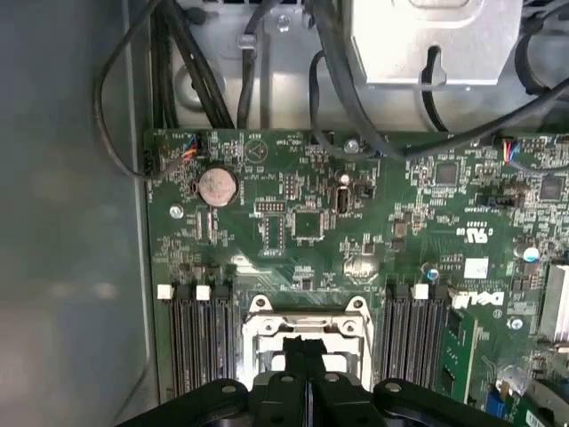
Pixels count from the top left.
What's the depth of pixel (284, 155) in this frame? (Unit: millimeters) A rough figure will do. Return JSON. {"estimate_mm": 190}
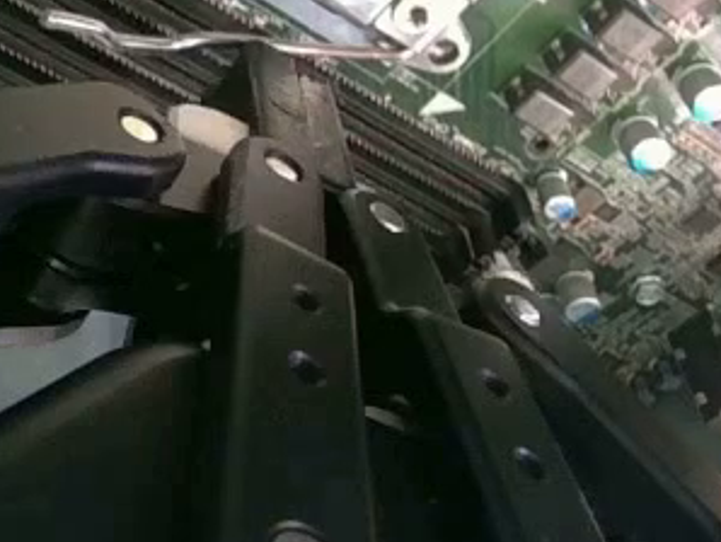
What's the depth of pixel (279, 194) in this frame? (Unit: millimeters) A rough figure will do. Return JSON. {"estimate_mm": 113}
